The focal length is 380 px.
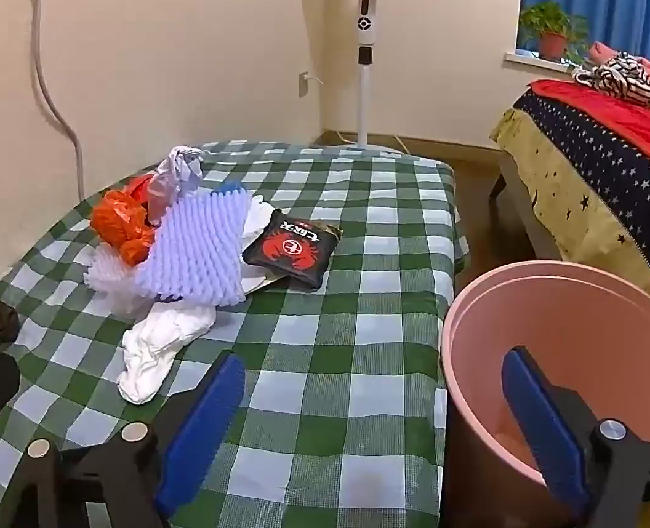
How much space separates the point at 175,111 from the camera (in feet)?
2.033

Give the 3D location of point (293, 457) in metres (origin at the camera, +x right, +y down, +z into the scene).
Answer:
(-0.020, 0.104, 0.185)

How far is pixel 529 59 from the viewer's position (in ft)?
3.911

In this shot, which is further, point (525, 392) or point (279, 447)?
point (279, 447)

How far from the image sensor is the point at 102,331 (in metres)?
0.268

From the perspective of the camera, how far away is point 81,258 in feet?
1.116

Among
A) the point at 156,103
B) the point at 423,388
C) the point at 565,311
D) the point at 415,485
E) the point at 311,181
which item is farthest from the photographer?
the point at 156,103

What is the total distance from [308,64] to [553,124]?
93.5 cm

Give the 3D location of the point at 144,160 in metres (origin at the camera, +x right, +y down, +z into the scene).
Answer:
(-0.306, -0.168, 0.568)

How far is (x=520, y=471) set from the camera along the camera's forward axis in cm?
16.8

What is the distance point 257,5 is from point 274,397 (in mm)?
952

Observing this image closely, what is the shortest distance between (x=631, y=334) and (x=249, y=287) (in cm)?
36.6

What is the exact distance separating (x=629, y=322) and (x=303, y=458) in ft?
1.089

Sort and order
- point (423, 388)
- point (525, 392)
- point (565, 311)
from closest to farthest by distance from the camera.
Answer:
1. point (525, 392)
2. point (423, 388)
3. point (565, 311)

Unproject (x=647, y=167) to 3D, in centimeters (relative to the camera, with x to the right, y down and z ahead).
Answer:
(37.0, -11.3, 31.0)

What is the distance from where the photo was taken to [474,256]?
3.211 feet

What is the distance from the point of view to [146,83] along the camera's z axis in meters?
0.522

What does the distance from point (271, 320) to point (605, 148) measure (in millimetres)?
504

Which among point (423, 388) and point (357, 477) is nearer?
point (357, 477)

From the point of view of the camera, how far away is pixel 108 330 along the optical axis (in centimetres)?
26.9

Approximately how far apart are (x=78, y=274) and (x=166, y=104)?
15.56 inches

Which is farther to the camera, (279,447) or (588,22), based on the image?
(588,22)

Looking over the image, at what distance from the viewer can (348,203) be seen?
1.414 feet
